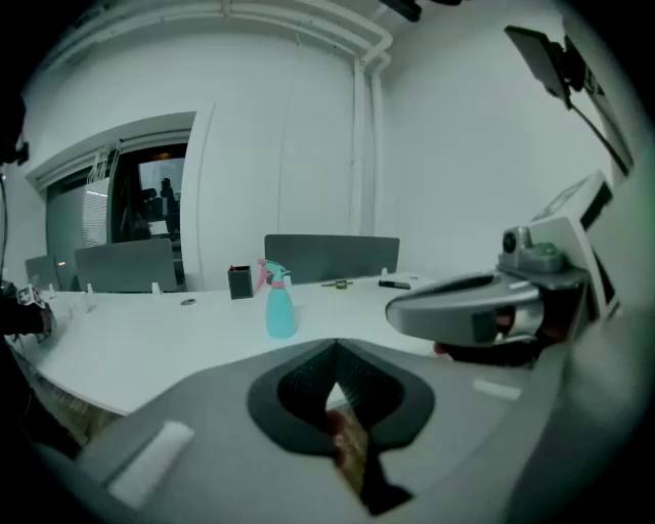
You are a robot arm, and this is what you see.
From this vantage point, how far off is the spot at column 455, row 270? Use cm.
74.6cm
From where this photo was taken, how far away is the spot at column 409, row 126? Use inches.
31.5in
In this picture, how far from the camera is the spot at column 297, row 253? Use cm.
70.2cm
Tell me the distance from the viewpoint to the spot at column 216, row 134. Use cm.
59.7cm
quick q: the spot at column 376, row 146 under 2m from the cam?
yes
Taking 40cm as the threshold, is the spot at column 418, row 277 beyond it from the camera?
yes
